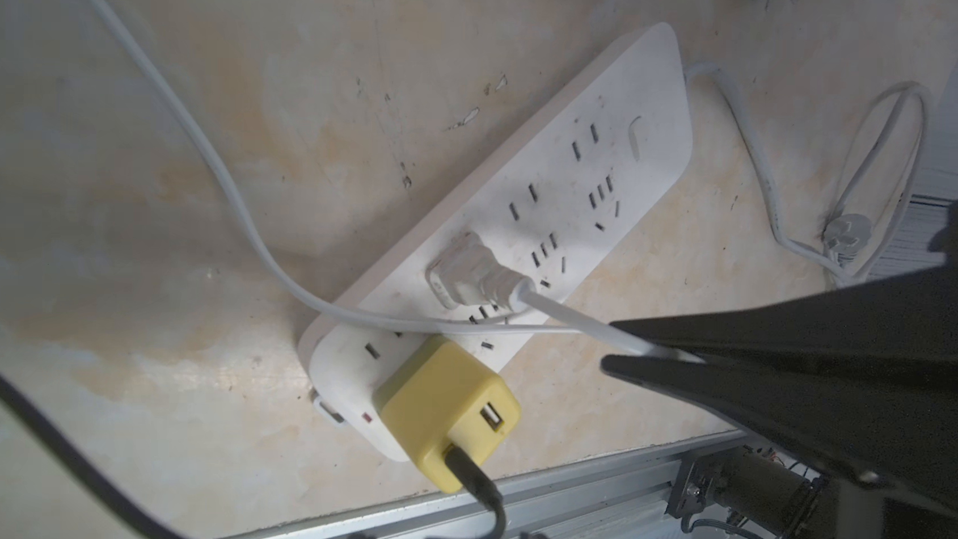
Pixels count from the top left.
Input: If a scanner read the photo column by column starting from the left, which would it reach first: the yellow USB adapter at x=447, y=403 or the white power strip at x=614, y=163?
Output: the yellow USB adapter
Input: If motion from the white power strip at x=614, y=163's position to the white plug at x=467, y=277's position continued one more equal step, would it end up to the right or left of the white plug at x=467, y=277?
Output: left
